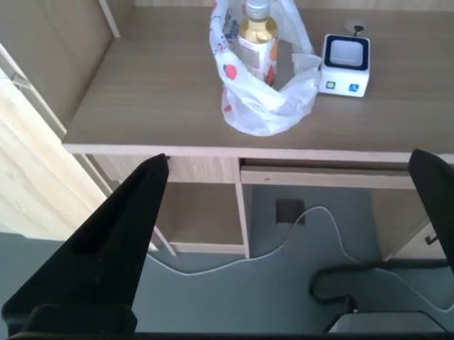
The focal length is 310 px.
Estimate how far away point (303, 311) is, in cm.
105.9
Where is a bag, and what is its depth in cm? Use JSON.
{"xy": [263, 111], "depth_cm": 51.6}
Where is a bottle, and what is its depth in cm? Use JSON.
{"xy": [259, 26], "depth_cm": 51.4}
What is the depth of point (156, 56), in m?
0.706
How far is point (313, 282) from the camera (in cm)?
111.3
